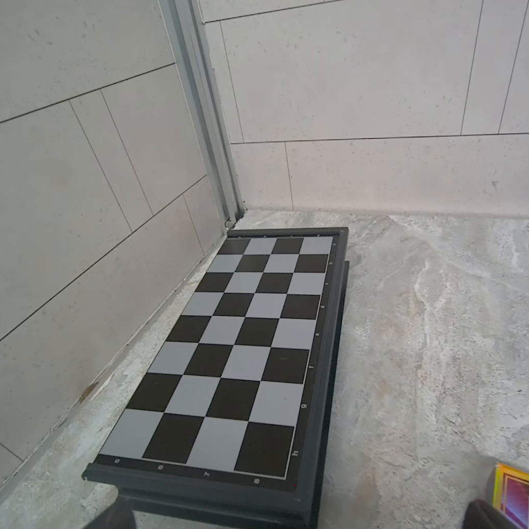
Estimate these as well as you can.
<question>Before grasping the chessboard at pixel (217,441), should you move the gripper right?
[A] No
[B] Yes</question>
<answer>[A]</answer>
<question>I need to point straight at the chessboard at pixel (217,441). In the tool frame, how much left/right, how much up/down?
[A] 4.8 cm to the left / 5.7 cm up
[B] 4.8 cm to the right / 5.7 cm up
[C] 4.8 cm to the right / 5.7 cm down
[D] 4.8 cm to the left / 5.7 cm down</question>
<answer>[D]</answer>
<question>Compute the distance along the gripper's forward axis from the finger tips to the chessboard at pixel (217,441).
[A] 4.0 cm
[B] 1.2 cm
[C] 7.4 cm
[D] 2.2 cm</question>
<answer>[C]</answer>
